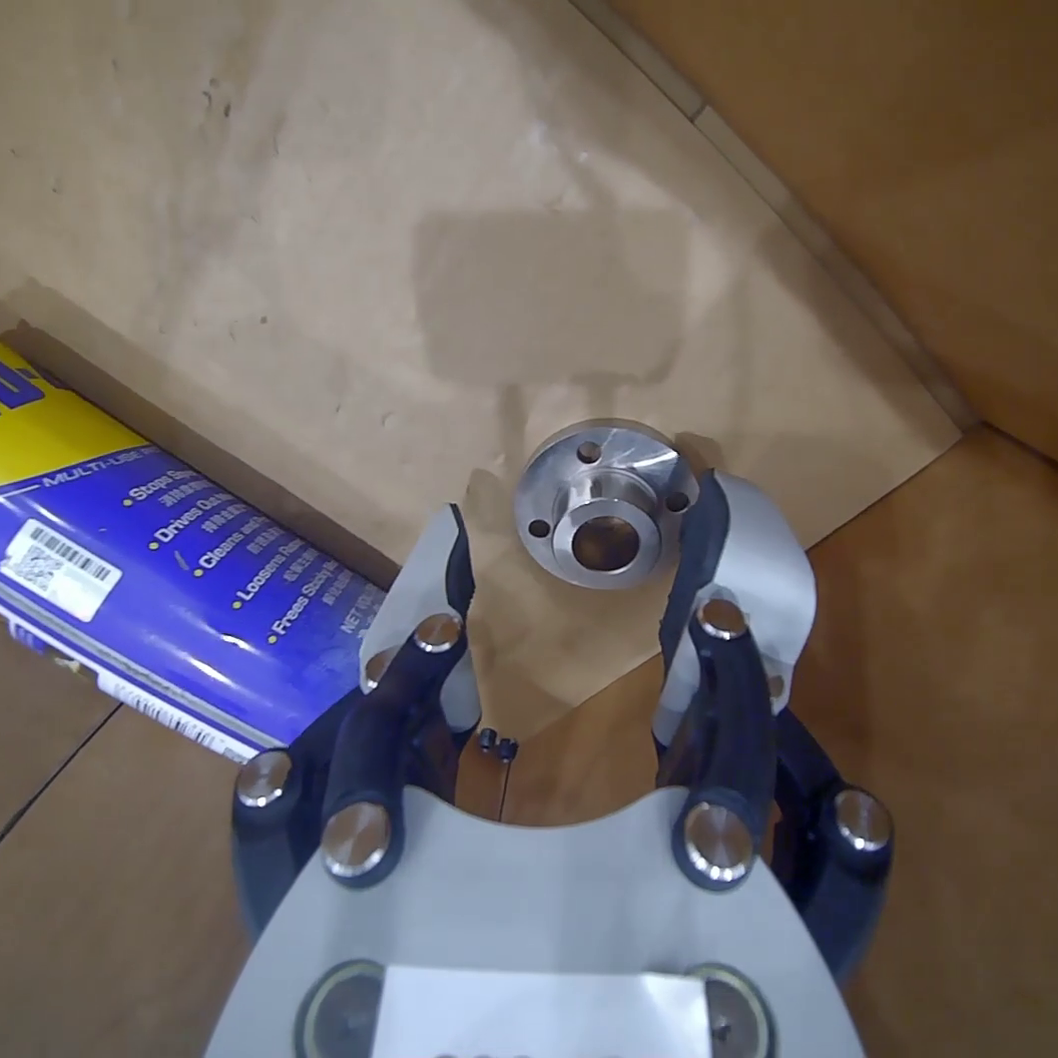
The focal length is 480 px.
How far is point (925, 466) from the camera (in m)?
0.133
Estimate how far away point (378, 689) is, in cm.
7.8
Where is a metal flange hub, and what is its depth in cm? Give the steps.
Position in the image: (599, 510)
Opposite edges: (567, 583), (636, 422)
Size in the image = √((636 − 567)² + (583 − 422)²) = 175 px
True size ≈ 5.2 cm
Depth = focal length × true size ÷ size in the image = 480 × 5.2 ÷ 175 = 14.3 cm
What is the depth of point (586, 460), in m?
0.137
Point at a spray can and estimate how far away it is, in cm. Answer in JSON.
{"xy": [106, 563], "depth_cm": 11.2}
